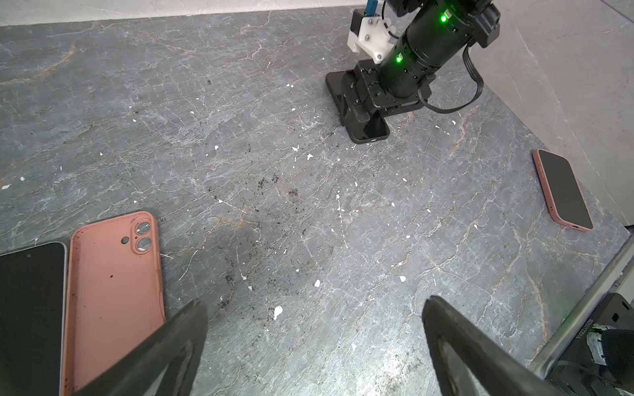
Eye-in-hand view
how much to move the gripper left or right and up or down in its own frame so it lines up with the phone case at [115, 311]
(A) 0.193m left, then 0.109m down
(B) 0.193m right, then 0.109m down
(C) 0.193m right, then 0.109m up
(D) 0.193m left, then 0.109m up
A
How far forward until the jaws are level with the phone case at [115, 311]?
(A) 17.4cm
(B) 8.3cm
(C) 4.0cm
B
